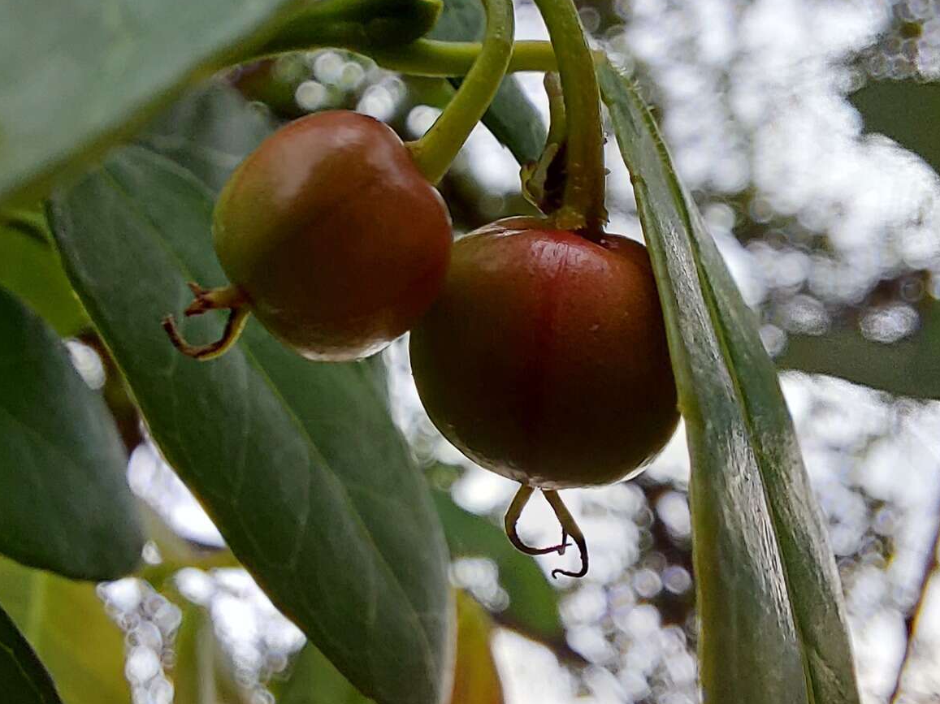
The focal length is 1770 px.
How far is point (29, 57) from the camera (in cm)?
4.6
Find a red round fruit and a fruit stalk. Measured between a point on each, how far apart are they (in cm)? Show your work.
Red round fruit: at (548, 353), depth ≈ 6.6 cm
Fruit stalk: at (565, 62), depth ≈ 6.9 cm
Difference in the image plane ≈ 1.1 cm
Depth difference = 6.9 - 6.6 = 0.3 cm
Straight-line distance = √(difference in the image plane² + depth difference²) = √(1.1² + 0.3²) = 1.1 cm
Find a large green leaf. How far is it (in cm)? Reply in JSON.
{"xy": [270, 442], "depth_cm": 8.6}
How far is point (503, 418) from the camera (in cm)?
6.7
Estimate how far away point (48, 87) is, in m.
0.05
